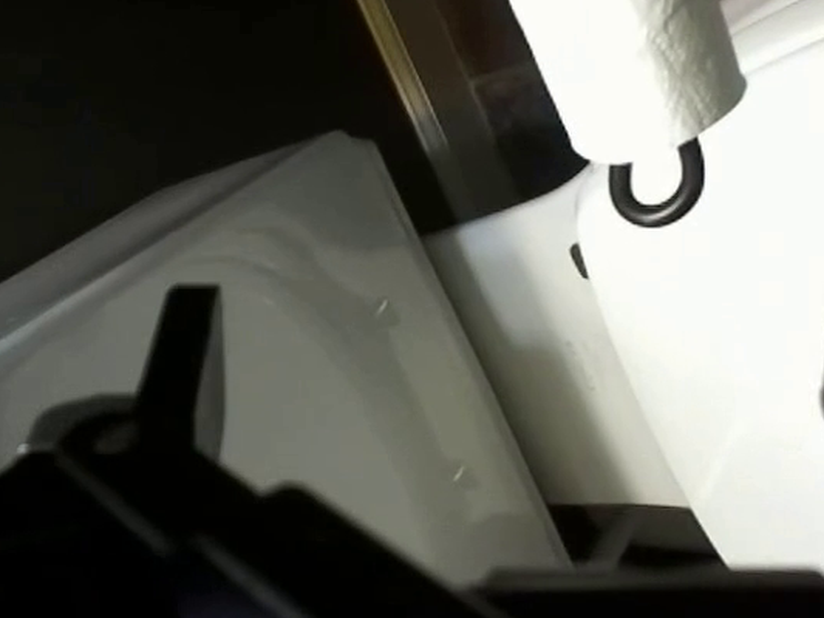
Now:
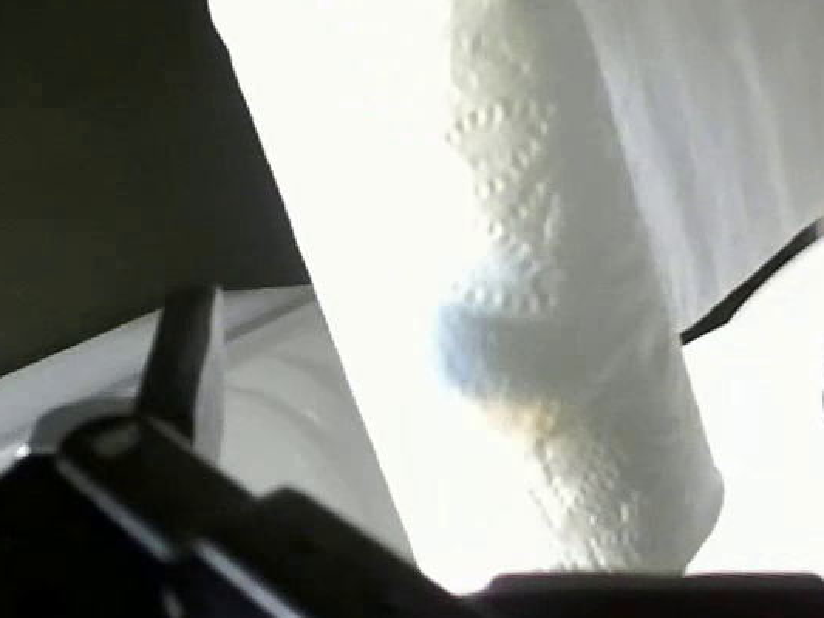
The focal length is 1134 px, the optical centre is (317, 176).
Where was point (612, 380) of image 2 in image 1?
out of view
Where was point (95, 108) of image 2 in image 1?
[53, 34]
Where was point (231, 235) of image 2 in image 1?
[179, 136]
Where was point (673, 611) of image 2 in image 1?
on the gripper
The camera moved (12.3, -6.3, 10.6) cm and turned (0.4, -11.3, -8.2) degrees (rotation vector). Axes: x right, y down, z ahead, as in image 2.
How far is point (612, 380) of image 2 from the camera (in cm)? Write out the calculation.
Match in image 1: out of view, so can't triangulate
Depth by eye ≈ 18.4 cm
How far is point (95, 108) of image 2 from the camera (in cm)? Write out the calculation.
Match in image 1: (53, 34)
Lens distortion: small
Corrected for the turn = (53, 34) rotated by (-0.4, 11.3, 8.2) degrees = (302, 26)
Parallax in x = 302 - 95 = 207 px
Pixels from centre = 302 - 317 = -15 px
Depth = (focal length × move right - pixels from centre × move ahead) / parallax = (1134 × 12.3 - (-15) × 10.6) / 207 = (13948.2 - (-159)) / 207 = 14107.2 / 207 = 68.2 cm
